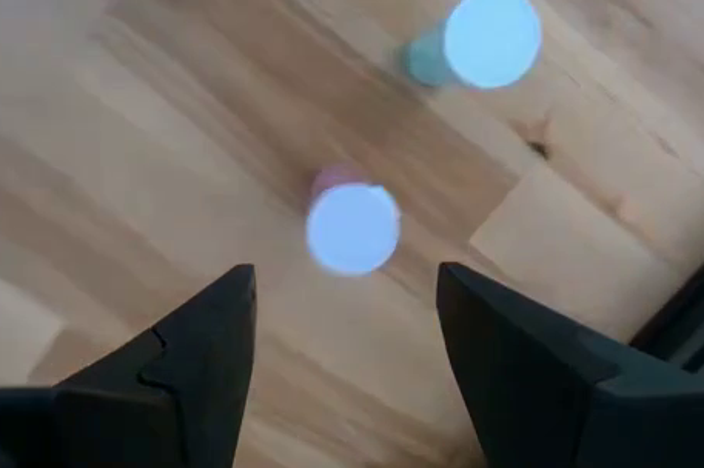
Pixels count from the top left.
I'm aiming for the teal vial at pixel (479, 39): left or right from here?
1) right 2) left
1)
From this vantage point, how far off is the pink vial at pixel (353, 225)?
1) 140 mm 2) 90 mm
1)
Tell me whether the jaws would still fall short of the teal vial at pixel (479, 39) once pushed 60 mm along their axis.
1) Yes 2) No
2)
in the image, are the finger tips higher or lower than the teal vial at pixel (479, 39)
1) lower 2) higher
1)
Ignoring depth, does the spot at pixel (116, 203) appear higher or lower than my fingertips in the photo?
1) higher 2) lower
1)
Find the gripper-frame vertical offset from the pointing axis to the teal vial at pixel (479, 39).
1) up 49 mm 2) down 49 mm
1)
